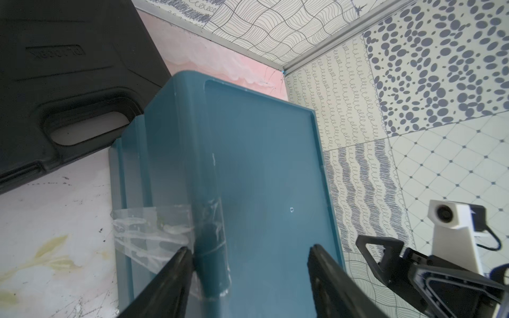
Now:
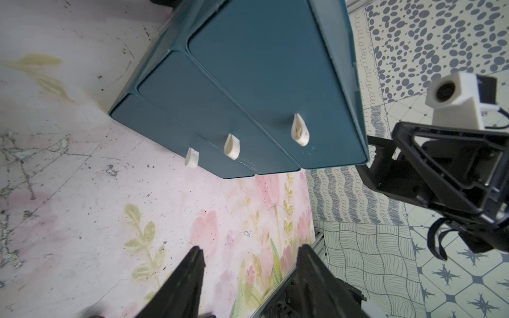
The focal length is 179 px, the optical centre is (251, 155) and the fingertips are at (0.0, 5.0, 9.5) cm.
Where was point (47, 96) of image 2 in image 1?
[59, 274]
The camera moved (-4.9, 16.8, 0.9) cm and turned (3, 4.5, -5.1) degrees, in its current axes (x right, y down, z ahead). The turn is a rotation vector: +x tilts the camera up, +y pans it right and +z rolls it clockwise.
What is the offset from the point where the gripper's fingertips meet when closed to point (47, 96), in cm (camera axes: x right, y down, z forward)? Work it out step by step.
Same point in image 1: (59, 274)
Lens distortion: small
With the camera's turn undone = (59, 274) rotated by (-3, -4.5, 5.1) degrees = (5, 280)
Parallax in y = 280 - 96 = 184 px
Pixels from centre = 280 - 155 = 125 px
Depth = (focal length * move down - pixels from centre * move ahead) / parallax = (179 * 16.8 - 125 * 0.9) / 184 = (3007.2 - 112.5) / 184 = 2894.7 / 184 = 15.7 cm
Right of the camera: about -18.1 cm
Down from the camera: about -4.9 cm
From the fingertips = (right, down, depth) - fingertips = (-18.1, -4.9, 15.7) - (0.0, 5.0, 9.5) = (-18.1, -9.9, 6.2) cm
Between the fingers? no
